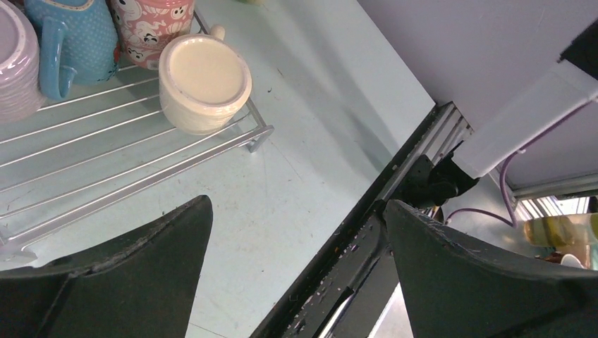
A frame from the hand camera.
(1) How far in the gripper's pointing direction does the cream cup located at (204, 80) lie beyond the fingertips? (in cm)
Solution: roughly 20.8 centimetres
(2) Is the gripper currently to the right of the cream cup located at (204, 80), so that it must move left? (Y/N)
Solution: Y
